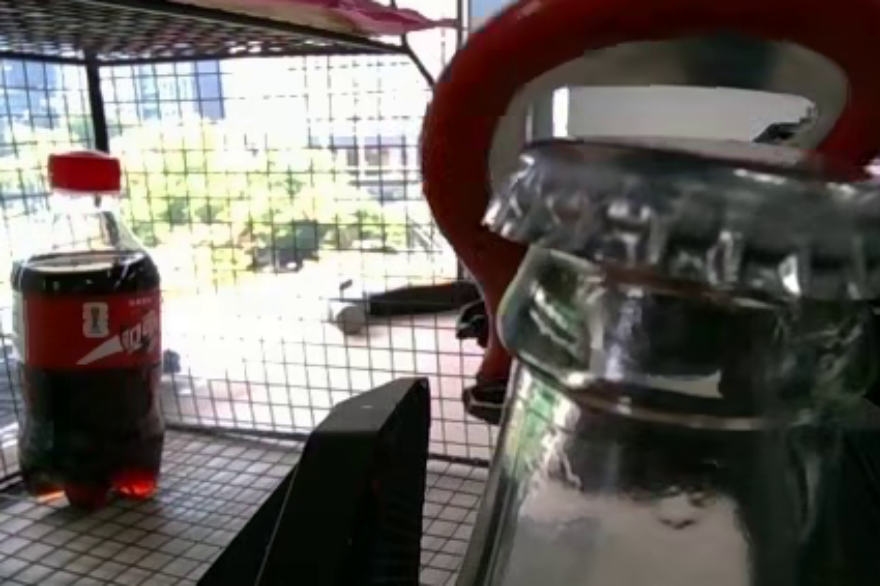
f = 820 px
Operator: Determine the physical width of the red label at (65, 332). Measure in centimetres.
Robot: About 3.1 cm.
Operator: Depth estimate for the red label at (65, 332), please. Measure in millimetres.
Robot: About 345 mm.
